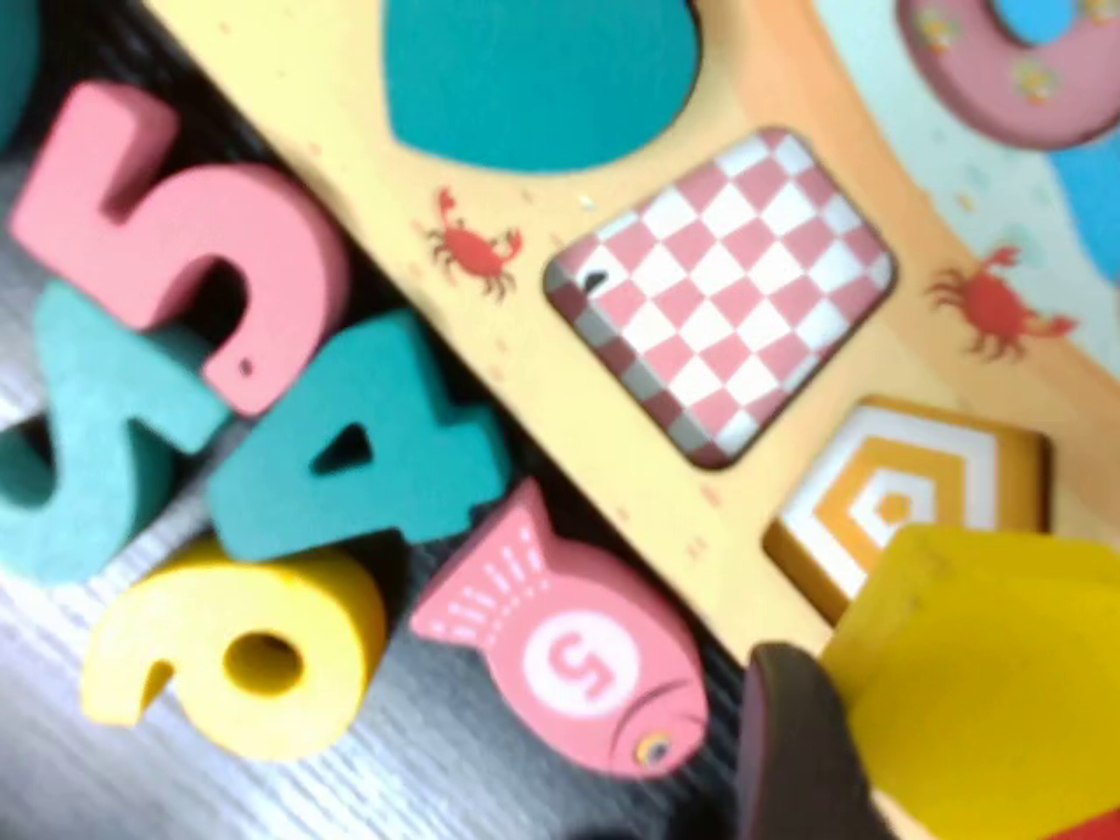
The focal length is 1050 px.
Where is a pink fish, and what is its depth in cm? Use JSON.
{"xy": [588, 655], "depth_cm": 14.2}
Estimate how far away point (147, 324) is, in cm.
13.6
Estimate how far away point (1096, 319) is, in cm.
13.2
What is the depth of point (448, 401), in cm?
14.2
